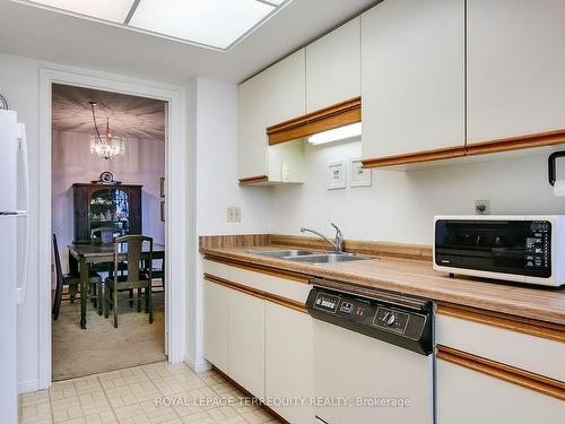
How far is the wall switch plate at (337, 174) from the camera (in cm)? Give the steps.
Edges: (336, 162), (336, 189)
Actual span ≈ 17.4 cm
Span in the image = 189 - 162 = 27 px
Focal length ≈ 400 px
Distance from the camera = focal length × actual span / span in the image = 400 × 17.4 / 27 = 257.8 cm
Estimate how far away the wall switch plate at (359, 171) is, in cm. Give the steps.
Edges: (359, 158), (359, 187)
Actual span ≈ 17.1 cm
Span in the image = 187 - 158 = 29 px
Distance from the camera = focal length × actual span / span in the image = 400 × 17.1 / 29 = 235.9 cm
